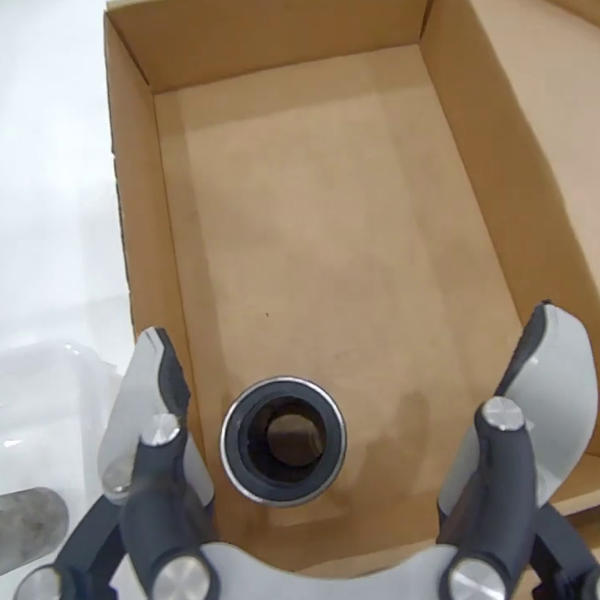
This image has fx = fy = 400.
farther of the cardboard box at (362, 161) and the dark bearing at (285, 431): the cardboard box
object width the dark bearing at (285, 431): 5.0 cm
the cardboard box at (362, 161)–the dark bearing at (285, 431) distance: 18.0 cm
